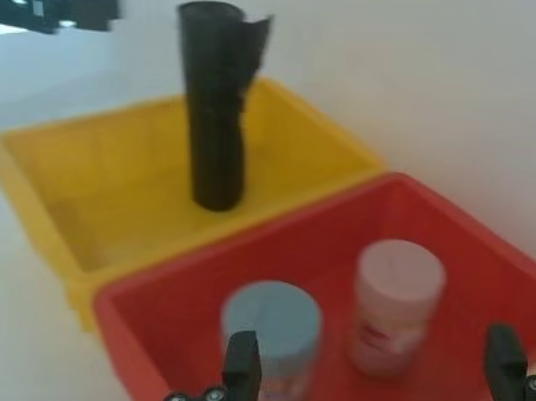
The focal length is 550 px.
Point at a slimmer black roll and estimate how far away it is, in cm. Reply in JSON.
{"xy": [223, 47], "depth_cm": 36.5}
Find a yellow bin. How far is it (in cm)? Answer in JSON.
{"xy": [96, 187], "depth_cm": 45.1}
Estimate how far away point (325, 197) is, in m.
0.38
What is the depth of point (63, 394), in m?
0.32
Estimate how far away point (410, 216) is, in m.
0.41
